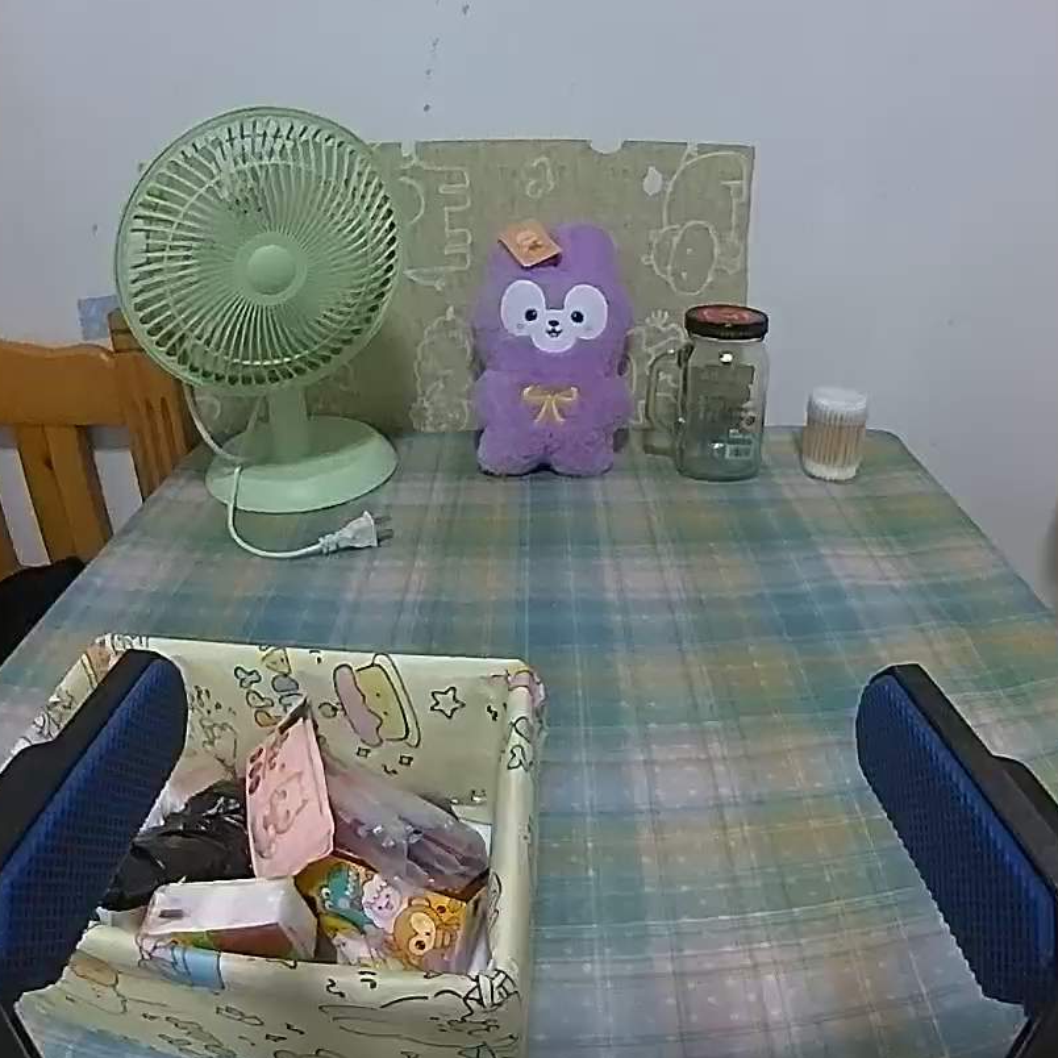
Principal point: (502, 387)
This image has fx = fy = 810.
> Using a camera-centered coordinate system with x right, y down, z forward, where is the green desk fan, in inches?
(-6.9, -3.2, 21.5)
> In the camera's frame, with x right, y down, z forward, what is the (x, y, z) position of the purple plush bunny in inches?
(1.1, -2.3, 26.5)
